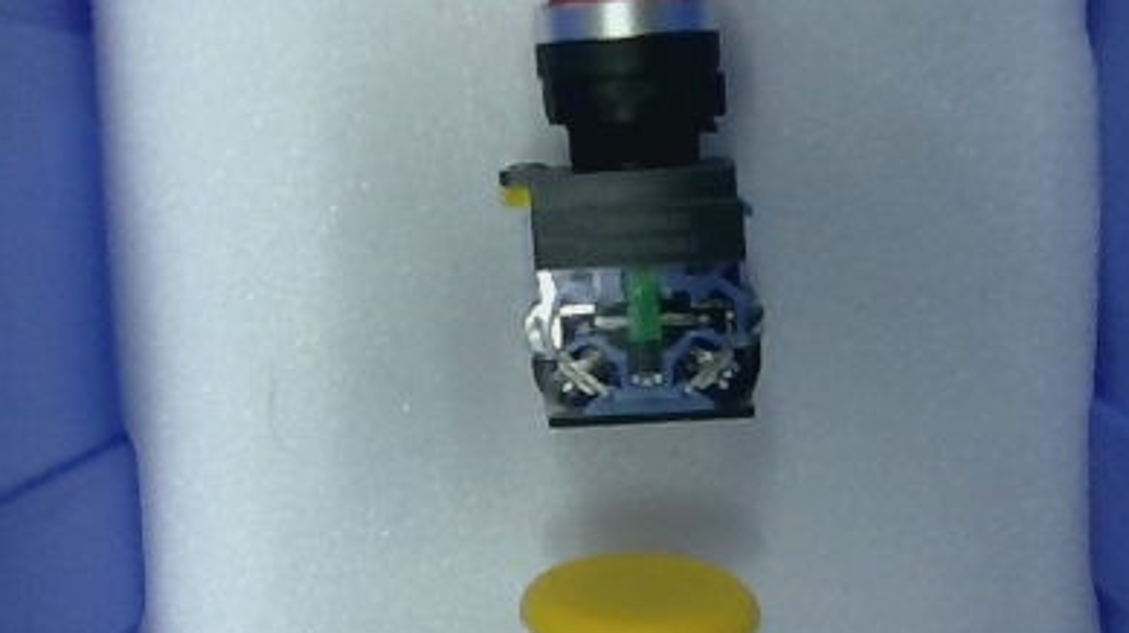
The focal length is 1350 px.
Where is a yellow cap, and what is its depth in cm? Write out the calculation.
Position in the image: (639, 617)
Endpoints: (523, 618), (758, 618)
Apparent span = 758 − 523 = 235 px
Real span ≈ 3.7 cm
Depth = focal length × real span / apparent span = 1350 × 3.7 / 235 = 21.3 cm
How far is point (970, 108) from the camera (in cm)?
22.7
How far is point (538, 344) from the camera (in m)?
0.207
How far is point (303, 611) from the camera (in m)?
0.239
